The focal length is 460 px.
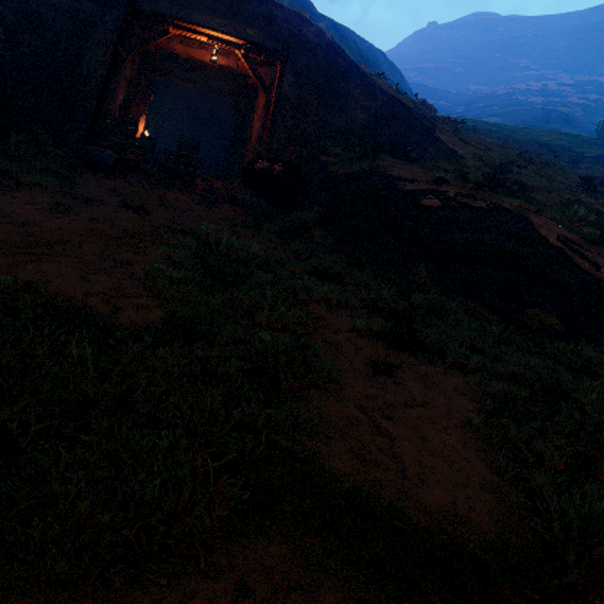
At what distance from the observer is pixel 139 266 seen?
5692 mm

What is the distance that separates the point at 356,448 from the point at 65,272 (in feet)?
11.5

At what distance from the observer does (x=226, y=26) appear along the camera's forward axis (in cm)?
1576

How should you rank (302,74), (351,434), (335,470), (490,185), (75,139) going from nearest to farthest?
(335,470) < (351,434) < (490,185) < (75,139) < (302,74)

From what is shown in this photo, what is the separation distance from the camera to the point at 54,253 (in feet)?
17.0

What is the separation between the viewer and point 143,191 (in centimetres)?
1147

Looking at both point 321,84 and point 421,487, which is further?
point 321,84

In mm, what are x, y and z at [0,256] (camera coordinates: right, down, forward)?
(-3223, -485, 4533)

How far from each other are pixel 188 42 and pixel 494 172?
35.7ft

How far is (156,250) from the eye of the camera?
662 centimetres

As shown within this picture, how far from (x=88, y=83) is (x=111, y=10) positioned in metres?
3.43

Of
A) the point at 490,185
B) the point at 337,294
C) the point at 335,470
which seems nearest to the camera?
the point at 335,470

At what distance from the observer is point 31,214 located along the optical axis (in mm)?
6423

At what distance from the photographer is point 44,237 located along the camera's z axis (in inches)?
220

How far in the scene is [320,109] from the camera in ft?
54.3

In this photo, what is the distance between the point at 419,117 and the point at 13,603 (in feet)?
67.9

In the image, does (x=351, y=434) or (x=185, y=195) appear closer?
(x=351, y=434)

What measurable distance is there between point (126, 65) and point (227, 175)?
588cm

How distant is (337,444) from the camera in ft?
10.4

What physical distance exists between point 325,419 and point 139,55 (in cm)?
1566

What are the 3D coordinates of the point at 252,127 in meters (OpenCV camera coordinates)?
(-1.83, -6.40, 16.19)

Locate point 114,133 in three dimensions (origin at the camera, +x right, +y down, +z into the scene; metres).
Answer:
(-5.62, -5.07, 12.80)
